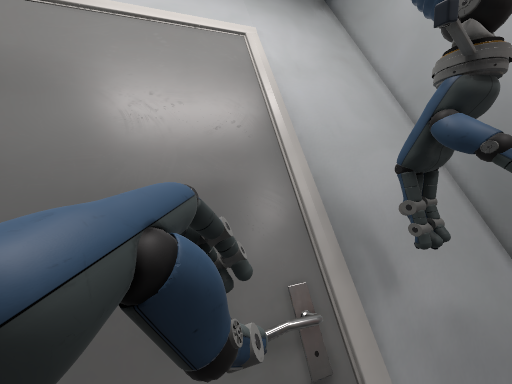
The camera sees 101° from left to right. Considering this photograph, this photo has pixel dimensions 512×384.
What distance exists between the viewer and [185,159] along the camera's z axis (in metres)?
0.499

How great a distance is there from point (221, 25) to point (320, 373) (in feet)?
3.536

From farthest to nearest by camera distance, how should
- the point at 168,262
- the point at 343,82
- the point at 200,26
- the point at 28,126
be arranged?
the point at 343,82, the point at 200,26, the point at 28,126, the point at 168,262

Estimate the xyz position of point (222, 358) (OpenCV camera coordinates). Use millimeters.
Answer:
(-20, 99, 125)

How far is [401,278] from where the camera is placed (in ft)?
1.587

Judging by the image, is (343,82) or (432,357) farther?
(343,82)

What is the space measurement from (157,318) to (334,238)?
0.442m

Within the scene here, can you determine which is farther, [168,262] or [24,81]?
[24,81]

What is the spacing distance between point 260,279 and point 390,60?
3.446ft

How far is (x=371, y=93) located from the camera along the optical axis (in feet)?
2.838

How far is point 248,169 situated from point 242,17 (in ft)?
2.584

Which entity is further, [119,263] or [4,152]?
[4,152]

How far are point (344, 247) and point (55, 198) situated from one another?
23.36 inches

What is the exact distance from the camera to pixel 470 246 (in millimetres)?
587

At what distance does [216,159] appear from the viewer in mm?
521

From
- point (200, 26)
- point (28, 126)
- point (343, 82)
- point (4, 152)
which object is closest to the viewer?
point (4, 152)

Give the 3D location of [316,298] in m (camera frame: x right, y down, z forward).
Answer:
(0.120, 0.211, 0.419)

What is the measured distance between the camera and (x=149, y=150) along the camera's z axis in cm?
48.7

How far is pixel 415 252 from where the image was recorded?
53.0cm

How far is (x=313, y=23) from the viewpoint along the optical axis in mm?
1063

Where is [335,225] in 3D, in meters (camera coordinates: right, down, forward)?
(0.192, 0.081, 0.509)

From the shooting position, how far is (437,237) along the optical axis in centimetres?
38.2

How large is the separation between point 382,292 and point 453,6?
0.485m
